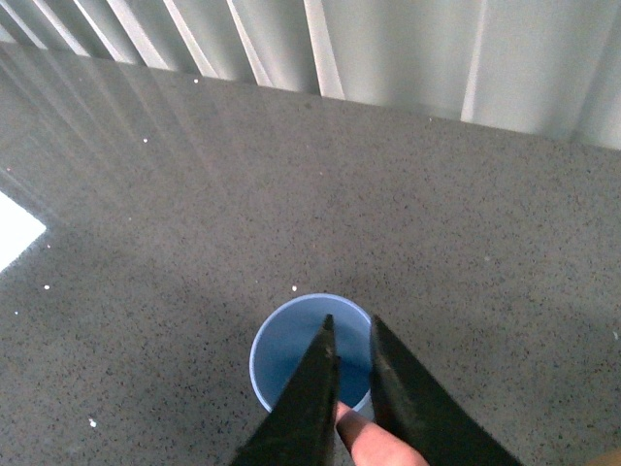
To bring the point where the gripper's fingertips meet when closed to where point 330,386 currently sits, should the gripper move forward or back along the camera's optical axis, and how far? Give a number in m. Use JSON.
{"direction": "back", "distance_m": 0.027}

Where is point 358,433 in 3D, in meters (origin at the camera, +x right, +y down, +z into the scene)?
(0.010, 0.040, 0.078)

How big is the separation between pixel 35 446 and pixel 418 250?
1.273 ft

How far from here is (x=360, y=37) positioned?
45.0cm

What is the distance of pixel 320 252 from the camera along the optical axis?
0.395 m

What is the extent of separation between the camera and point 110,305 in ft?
1.372

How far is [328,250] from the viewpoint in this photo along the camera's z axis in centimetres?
39.4

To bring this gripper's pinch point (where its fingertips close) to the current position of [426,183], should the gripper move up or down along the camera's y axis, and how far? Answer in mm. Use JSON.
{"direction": "up", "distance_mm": 82}

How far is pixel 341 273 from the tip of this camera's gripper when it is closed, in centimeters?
27.5

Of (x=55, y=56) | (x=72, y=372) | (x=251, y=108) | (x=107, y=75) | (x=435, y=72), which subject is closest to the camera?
(x=72, y=372)

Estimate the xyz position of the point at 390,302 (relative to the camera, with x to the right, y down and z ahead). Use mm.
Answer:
(70, 57, 344)

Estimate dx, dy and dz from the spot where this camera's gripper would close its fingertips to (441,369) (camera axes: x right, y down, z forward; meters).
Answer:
(0.093, 0.080, 0.199)

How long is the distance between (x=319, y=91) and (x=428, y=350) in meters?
0.409

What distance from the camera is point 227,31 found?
1.782 ft

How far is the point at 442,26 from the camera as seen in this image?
421 mm

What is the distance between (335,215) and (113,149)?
40.9cm

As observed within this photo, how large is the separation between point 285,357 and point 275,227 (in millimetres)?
189

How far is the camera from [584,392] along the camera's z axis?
268 millimetres

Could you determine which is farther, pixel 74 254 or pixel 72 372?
pixel 74 254

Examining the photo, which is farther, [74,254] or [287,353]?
[74,254]

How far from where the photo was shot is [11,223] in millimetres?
555

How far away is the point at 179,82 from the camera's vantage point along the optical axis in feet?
2.268

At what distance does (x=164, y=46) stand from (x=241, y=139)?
0.252m

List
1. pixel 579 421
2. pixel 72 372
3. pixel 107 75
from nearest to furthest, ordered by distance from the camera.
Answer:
pixel 579 421, pixel 72 372, pixel 107 75

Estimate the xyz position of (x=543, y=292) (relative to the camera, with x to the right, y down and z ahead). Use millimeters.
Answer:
(191, 45, 315)

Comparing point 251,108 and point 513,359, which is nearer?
point 513,359

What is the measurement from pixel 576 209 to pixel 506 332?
14.6 cm
